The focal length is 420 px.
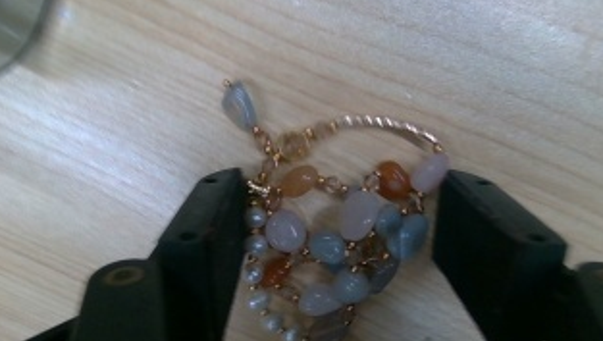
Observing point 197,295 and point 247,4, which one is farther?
point 247,4

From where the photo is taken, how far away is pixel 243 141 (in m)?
0.105

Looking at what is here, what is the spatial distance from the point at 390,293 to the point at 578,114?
0.213 ft

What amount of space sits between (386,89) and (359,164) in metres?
0.019

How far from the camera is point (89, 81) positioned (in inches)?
4.06

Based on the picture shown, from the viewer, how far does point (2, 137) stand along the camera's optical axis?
10.6 cm

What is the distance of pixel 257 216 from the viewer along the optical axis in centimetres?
9.4

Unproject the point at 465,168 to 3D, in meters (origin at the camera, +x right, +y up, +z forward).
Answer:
(0.041, 0.000, 0.105)

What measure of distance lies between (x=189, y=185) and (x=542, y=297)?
0.080m

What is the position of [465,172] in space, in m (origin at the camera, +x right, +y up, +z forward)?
(0.041, -0.001, 0.104)

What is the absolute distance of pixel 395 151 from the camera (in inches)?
4.10

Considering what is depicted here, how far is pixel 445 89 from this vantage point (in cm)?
10.2

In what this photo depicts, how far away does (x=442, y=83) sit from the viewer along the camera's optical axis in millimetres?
101

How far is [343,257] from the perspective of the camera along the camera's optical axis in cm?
10.3

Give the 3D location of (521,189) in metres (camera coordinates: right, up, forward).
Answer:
(0.056, -0.005, 0.105)

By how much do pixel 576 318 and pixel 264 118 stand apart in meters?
0.074

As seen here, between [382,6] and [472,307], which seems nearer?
[472,307]

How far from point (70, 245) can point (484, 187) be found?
0.336 ft

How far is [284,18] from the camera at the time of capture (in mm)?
100
